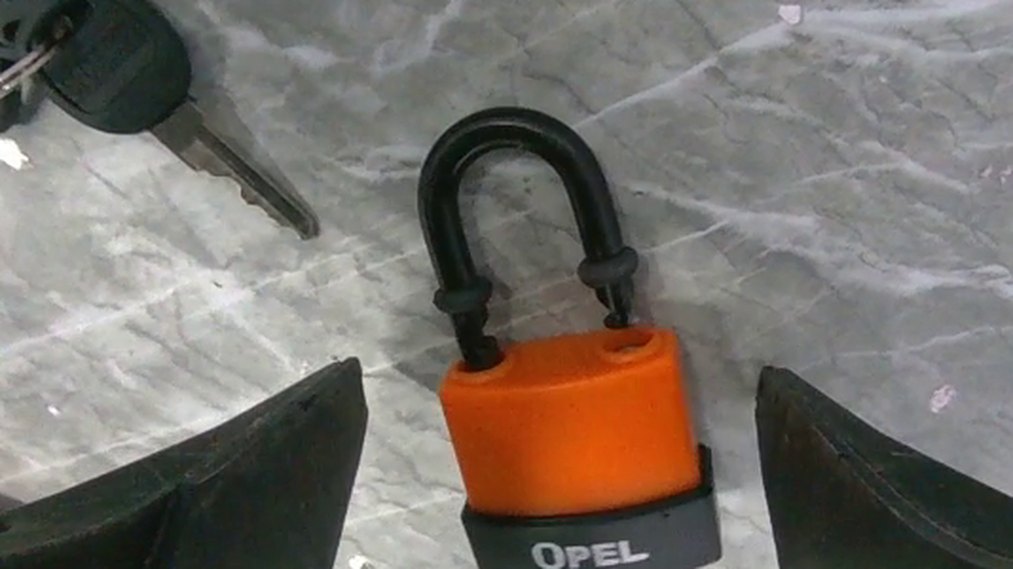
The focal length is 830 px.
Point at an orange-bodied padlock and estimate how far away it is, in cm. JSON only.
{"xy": [587, 467], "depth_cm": 14.1}
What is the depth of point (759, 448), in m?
0.144
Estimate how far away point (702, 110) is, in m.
0.131
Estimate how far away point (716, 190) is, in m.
0.137
